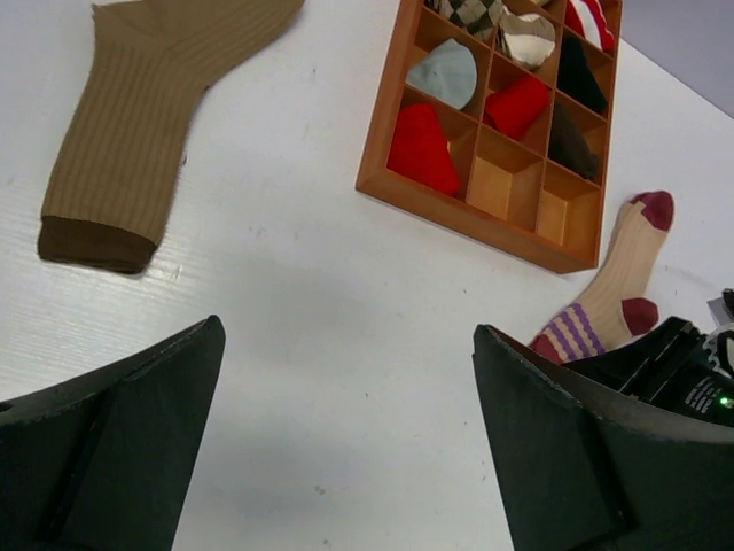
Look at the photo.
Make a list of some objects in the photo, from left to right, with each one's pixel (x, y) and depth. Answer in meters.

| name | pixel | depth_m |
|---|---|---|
| brown ribbed sock | [108, 200] | 0.321 |
| red rolled sock | [419, 153] | 0.401 |
| gray rolled sock | [449, 74] | 0.420 |
| wooden compartment box | [512, 199] | 0.482 |
| red rolled sock | [512, 110] | 0.446 |
| beige striped rolled sock | [528, 39] | 0.472 |
| black rolled sock | [569, 148] | 0.477 |
| black rolled sock | [576, 78] | 0.498 |
| red white striped sock | [586, 17] | 0.519 |
| checkered rolled sock | [614, 310] | 0.529 |

